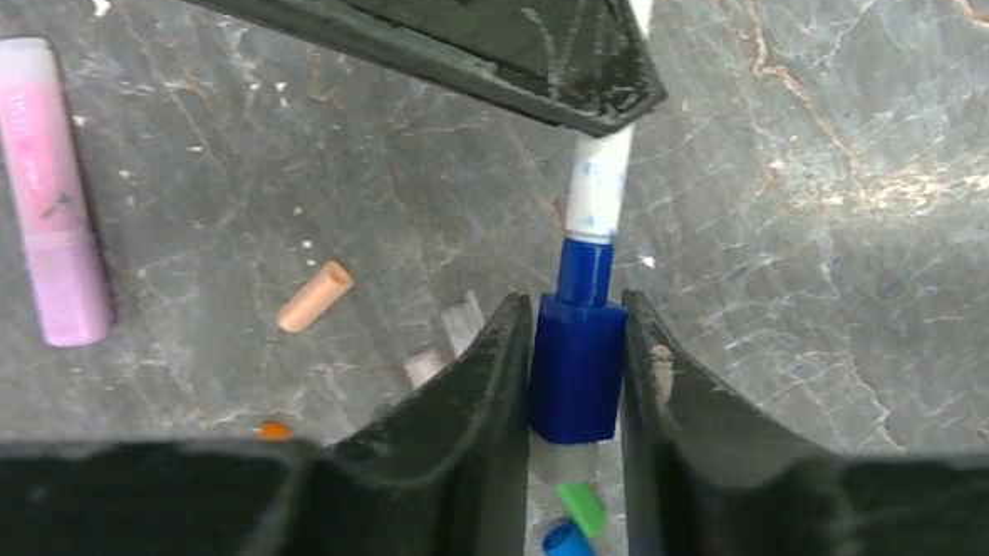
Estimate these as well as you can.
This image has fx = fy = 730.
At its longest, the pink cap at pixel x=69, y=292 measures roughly 1.7 inches.
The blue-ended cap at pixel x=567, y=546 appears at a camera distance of 11.2 inches.
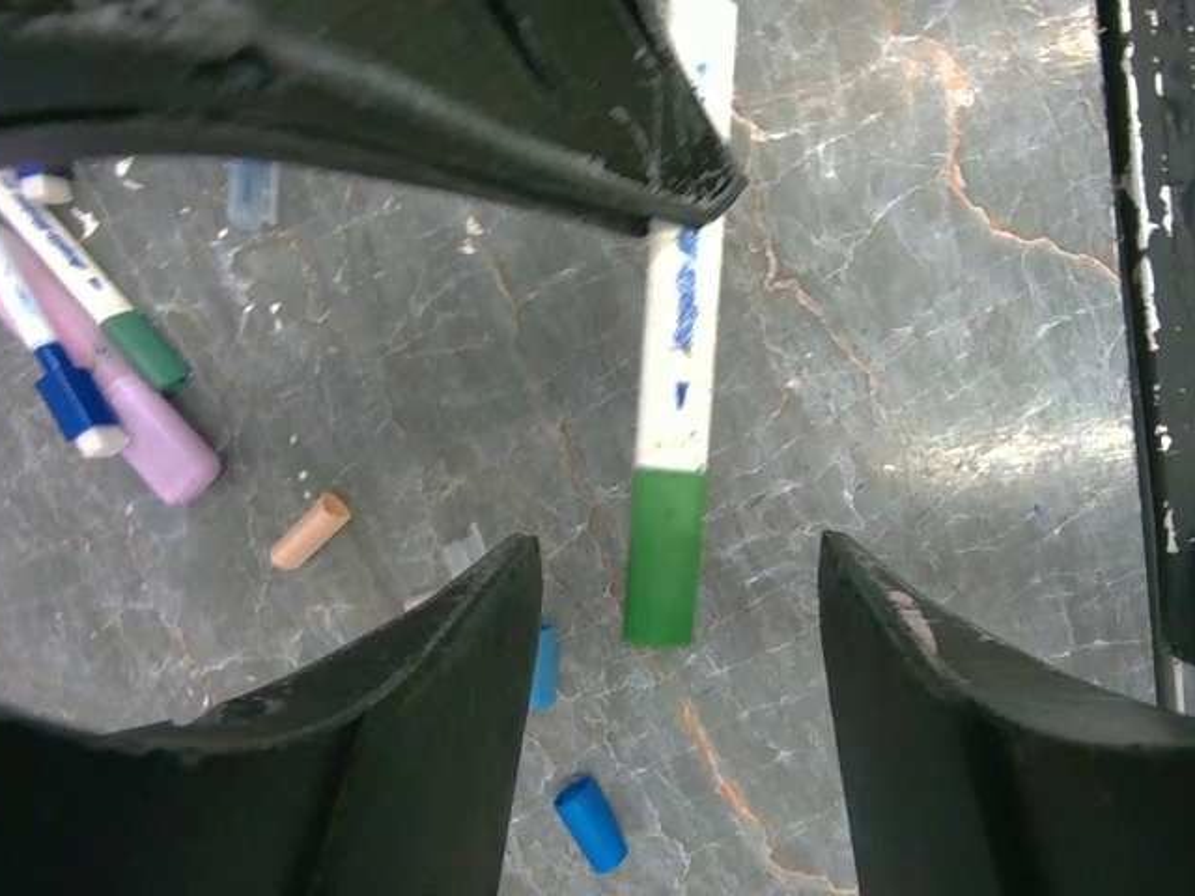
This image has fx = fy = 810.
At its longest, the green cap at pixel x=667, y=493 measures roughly 1.2 inches.
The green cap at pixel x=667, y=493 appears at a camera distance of 5.4 inches.
